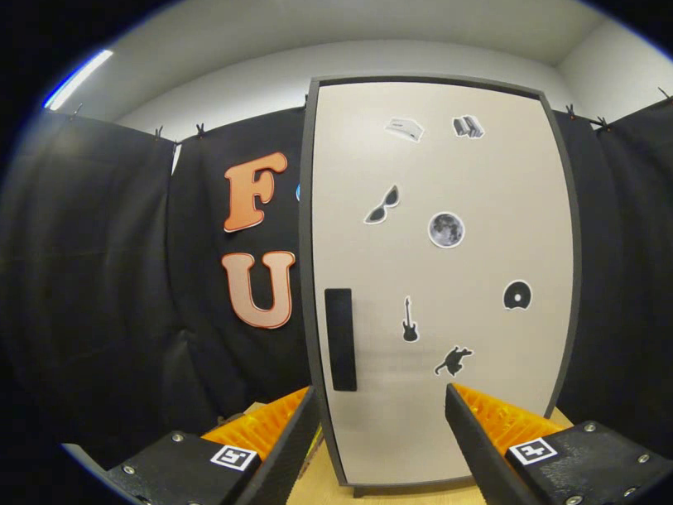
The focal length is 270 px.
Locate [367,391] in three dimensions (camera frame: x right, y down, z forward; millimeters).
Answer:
(36, 209, 310)

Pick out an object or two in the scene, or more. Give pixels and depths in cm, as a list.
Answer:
- black handle strip [339,339]: 31.1 cm
- tall shoe cabinet [436,283]: 29.8 cm

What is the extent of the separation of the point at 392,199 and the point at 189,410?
1.229 m

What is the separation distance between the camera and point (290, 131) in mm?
967

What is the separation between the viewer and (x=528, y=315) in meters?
0.272

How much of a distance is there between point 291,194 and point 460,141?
2.354 feet

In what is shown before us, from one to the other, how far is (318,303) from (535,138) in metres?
0.399

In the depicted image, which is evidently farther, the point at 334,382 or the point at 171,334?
the point at 171,334

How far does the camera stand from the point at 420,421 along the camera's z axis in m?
0.295

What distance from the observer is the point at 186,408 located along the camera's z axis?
2.781 ft

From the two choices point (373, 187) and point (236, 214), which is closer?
point (373, 187)

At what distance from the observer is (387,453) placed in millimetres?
305

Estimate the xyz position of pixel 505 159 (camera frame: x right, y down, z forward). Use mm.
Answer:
(212, -147, 285)

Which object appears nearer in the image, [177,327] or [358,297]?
[358,297]

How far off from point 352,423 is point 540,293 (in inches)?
13.13

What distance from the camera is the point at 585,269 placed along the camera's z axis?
2.173 feet

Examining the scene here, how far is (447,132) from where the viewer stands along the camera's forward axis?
301mm

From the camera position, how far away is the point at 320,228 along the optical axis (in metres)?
0.327
